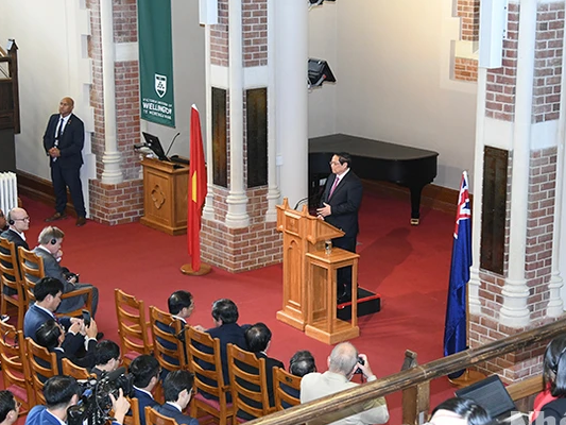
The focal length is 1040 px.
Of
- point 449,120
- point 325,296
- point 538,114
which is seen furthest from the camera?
point 449,120

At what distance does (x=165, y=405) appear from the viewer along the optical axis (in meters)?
6.44

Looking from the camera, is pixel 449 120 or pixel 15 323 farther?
pixel 449 120

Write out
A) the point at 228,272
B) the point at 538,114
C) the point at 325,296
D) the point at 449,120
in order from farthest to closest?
the point at 449,120 → the point at 228,272 → the point at 325,296 → the point at 538,114

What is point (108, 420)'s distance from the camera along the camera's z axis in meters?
6.14

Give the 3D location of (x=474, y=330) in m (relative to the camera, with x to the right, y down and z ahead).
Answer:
(1.63, 1.01, 8.95)

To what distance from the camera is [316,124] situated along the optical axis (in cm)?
1561

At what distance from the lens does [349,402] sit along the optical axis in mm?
4907

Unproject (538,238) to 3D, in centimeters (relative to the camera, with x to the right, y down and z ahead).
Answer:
(209, 21, 855)

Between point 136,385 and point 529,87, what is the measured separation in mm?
3863

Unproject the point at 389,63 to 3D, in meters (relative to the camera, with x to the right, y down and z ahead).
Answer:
(1.50, -2.11, 14.74)

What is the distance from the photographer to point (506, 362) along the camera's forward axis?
8.62 meters

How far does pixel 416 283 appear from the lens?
11.3 meters

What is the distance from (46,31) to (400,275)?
6044 millimetres

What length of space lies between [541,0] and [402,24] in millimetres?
6346

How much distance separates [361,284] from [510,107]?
3488 millimetres

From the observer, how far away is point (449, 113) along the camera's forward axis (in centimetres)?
1396

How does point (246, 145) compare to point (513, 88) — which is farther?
point (246, 145)

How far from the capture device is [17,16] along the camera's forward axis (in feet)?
47.5

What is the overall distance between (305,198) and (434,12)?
3.59 m

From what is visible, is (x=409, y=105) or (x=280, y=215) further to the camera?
(x=409, y=105)

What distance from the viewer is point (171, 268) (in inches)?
466

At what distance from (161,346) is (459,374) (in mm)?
2506
